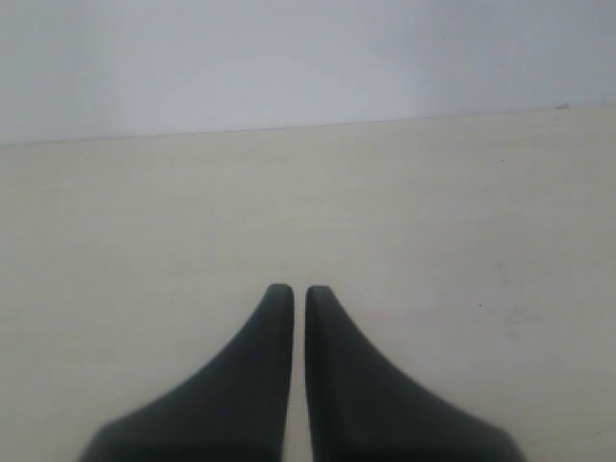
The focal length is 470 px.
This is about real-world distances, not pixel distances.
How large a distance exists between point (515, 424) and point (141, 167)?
491 millimetres

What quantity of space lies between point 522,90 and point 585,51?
0.086 meters

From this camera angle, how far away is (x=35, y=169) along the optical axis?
0.614 meters

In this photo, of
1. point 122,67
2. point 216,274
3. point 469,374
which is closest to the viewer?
point 469,374

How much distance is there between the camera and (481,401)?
0.299m

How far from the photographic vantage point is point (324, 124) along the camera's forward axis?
67.2cm

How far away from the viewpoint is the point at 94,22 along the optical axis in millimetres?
570

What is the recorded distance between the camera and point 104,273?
430mm

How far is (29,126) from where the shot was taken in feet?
2.141

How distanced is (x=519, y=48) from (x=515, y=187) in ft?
0.715

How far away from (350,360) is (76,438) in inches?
11.48

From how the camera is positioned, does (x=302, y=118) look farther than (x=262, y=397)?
Yes

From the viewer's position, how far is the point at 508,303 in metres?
0.367

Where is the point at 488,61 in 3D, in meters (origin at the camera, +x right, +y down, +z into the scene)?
(0.237, -0.193, 0.622)

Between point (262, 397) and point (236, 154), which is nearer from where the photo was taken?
point (262, 397)

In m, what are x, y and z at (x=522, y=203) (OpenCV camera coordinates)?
(0.217, -0.006, 0.480)

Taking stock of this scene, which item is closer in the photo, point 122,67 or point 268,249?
point 268,249

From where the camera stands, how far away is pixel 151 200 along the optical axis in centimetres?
53.2

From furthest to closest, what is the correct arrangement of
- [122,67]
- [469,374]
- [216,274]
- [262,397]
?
1. [122,67]
2. [216,274]
3. [469,374]
4. [262,397]

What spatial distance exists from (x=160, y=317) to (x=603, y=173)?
0.476 metres

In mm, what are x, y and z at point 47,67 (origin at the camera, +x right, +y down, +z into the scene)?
(-325, -178, 603)

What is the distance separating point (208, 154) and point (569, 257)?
426mm

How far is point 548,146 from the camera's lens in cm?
57.6
